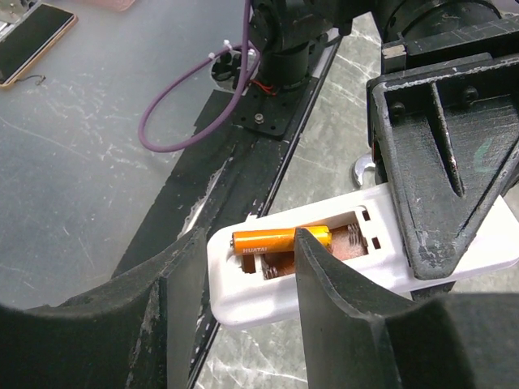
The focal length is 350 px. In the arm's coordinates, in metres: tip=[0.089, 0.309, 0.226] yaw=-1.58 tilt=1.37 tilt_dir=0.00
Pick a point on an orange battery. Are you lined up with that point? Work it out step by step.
Orange battery: at (268, 241)
Where the gripper would land if lowered vertically: (248, 240)
Error right in the image ≈ 0.009 m
Error up in the image ≈ -0.001 m
Image right, in the arm's axes = (cos(yaw), sin(yaw)) = (cos(-1.58), sin(-1.58)) = (-0.009, -1.000)
Image up, in the arm's axes = (-sin(yaw), cos(yaw)) = (1.000, -0.009)
Move = error right × image right + error up × image up = 0.009 × (-0.009, -1.000) + (-0.001) × (1.000, -0.009) = (-0.001, -0.009) m
Target = tip + move = (0.089, 0.309) + (-0.001, -0.009) = (0.088, 0.300) m
Length of the move = √((-0.001)² + (-0.009)²) = 0.009 m
Lined up (within 0.02 m)? 0.009 < 0.02, so yes
